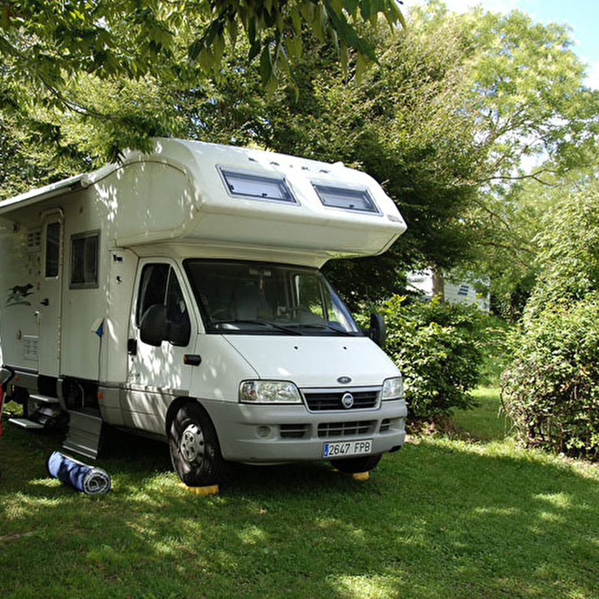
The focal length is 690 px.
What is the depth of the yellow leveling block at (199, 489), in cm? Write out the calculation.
Opposite edges: (180, 487), (219, 489)
Physical size: about 34.3 cm
Size in pixels = sqrt((219 - 180)^2 + (489 - 487)^2) = 39 px
Distance from the camera = focal length * physical size / size in pixels = 690 * 34.3 / 39 = 606.8 cm
